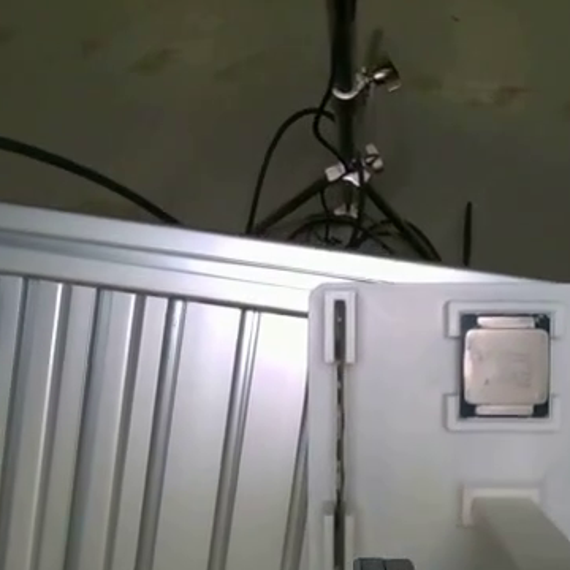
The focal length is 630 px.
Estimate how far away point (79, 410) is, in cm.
33.2
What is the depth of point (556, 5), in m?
1.179
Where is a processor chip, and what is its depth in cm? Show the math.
Pixel: (507, 347)
Edges: (505, 315), (505, 415)
Size in pixels = 415 - 315 = 100 px
Actual size: about 5.0 cm
Depth = focal length * actual size / size in pixels = 630 * 5.0 / 100 = 31.5 cm
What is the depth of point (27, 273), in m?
0.330
